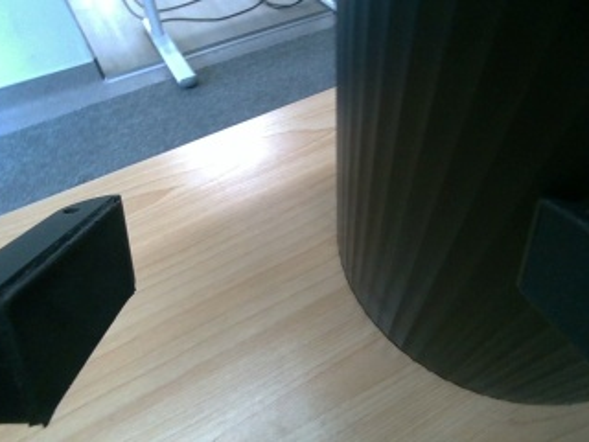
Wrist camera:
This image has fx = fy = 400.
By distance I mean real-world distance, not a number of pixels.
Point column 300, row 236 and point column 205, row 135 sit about 1087 millimetres from each other.
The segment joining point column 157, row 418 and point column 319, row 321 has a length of 95 millimetres.
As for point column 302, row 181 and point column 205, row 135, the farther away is point column 205, row 135.
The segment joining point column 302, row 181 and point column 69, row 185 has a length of 1086 millimetres.
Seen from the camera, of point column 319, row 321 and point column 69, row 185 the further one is point column 69, row 185.
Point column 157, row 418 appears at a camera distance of 196 millimetres.
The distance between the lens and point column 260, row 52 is 1549 millimetres.
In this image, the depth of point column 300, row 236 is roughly 257 millimetres.
